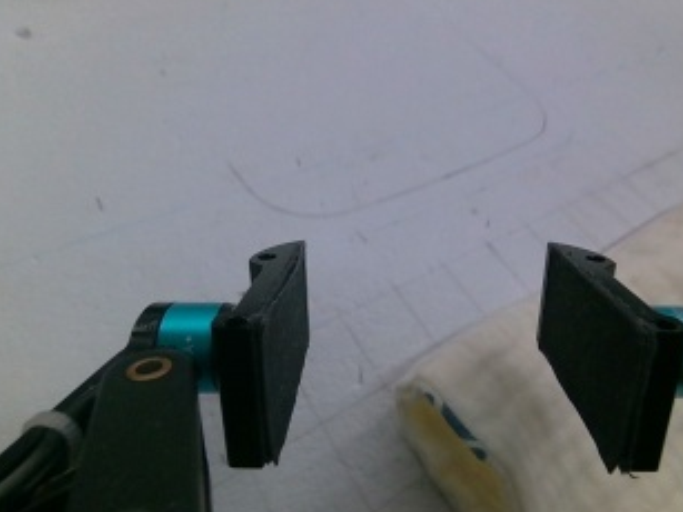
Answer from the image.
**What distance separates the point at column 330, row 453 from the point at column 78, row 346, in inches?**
2.7 in

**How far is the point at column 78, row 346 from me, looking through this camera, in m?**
0.128 m

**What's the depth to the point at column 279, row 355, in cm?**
8.0 cm

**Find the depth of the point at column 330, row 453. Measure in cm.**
11.8 cm

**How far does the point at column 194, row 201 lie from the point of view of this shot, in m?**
0.161 m

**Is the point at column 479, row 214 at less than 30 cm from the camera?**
yes

